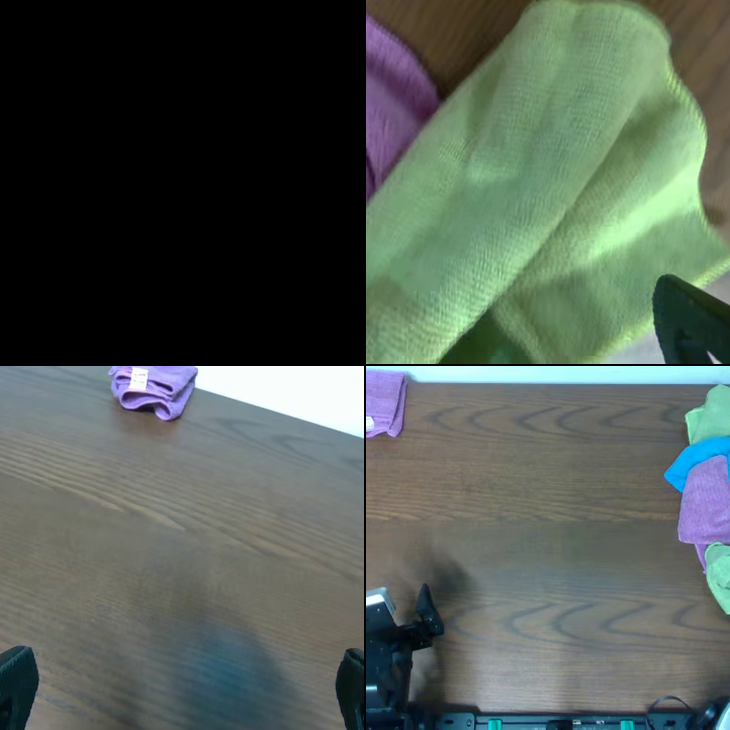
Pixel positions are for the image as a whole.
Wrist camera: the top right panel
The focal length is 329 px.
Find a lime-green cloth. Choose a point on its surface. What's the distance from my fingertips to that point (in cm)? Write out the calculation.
Where the fingertips would meet: pixel (499, 300), depth ~ 9.5 cm
Lime-green cloth: pixel (533, 182), depth ~ 11.2 cm
Forward = object depth - fingertip depth = 11.2 - 9.5 = 1.7 cm
Right of the fingertips ~ 1.1 cm
Down from the fingertips ~ -3.4 cm
Total distance = sqrt(forward**2 + right**2 + down**2) = sqrt(1.7**2 + 1.1**2 + (-3.4)**2) = 4.0 cm
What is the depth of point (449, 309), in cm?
10.3
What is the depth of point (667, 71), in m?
0.12
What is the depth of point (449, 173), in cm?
12.1
